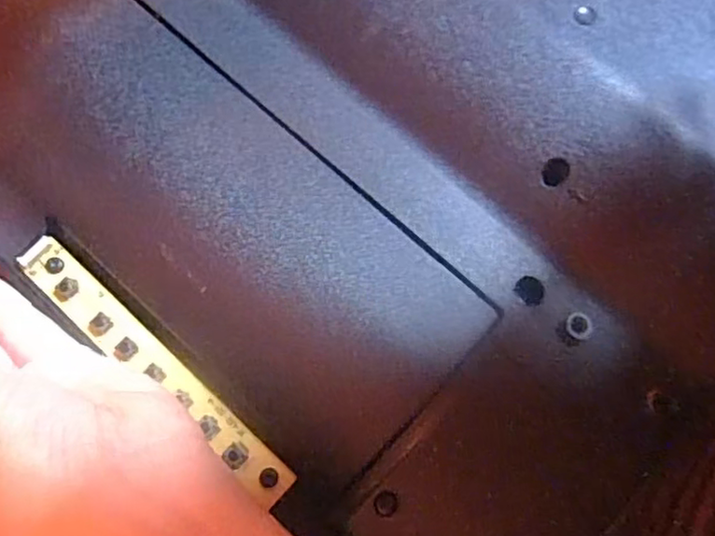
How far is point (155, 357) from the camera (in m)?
0.215
